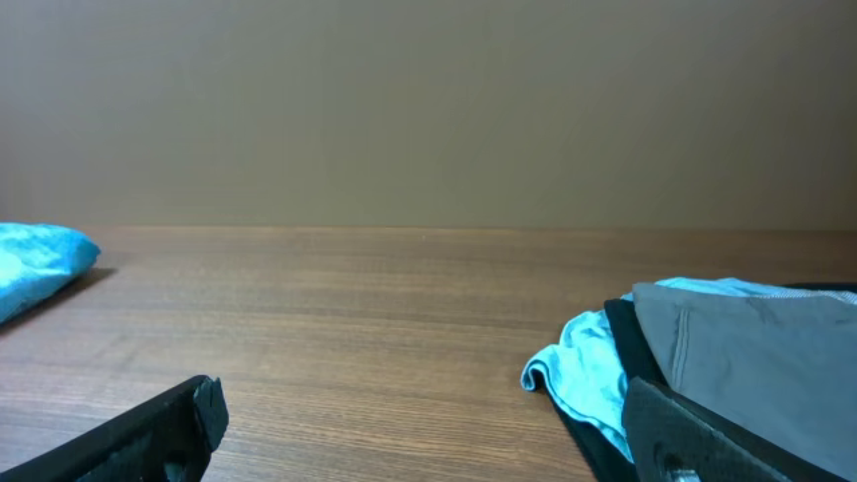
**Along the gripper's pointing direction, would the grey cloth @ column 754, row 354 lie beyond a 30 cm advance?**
no

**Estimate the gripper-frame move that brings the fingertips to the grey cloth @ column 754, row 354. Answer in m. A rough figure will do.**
0.25 m right, 0.14 m down, 0.19 m forward

